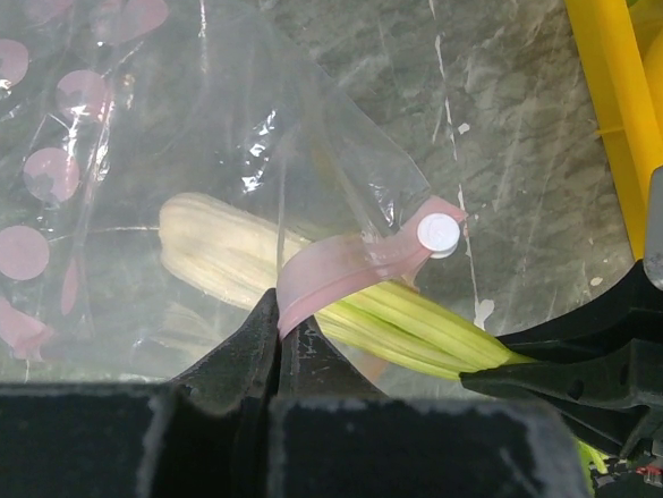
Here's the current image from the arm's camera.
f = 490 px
The spot at (362, 99) — depth? Roughly is fine.
Answer: 13 inches
So is the spot at (441, 354) further from the camera than 4.5 inches, would you say?
Answer: yes
What's the distance to the spot at (145, 107) from the camera position? Roughly is fine.
Answer: 13 inches
Say how far the spot at (441, 354) is from the spot at (145, 107). Roughly is fine.
Answer: 10 inches
Please report the distance between the lens and the spot at (84, 104). Roughly is fine.
Answer: 13 inches
Determine whether the spot at (281, 170) is positioned at a distance of less than 30 inches from the camera.
Answer: yes
How far is the spot at (385, 171) from me, looking through this camera? Roughly is fine.
Answer: 13 inches
how far away is the spot at (1, 115) from the camera in this shot
Roughly is fine.
Answer: 12 inches
